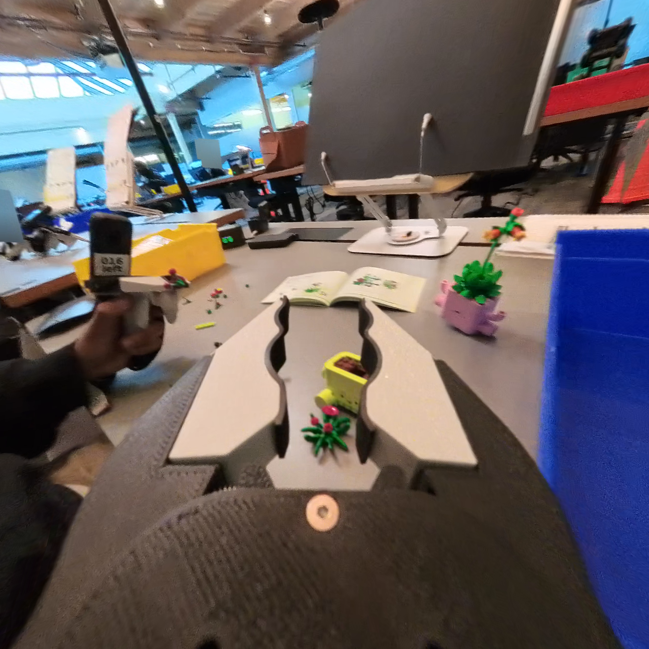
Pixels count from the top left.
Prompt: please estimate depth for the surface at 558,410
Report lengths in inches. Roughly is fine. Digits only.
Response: 9

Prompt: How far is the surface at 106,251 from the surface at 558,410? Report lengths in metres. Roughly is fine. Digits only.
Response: 0.52

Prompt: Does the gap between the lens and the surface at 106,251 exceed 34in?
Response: no

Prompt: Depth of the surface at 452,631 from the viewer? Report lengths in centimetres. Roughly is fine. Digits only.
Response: 4

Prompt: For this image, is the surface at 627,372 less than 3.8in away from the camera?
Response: no

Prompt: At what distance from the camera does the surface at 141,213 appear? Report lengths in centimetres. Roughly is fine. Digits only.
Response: 141

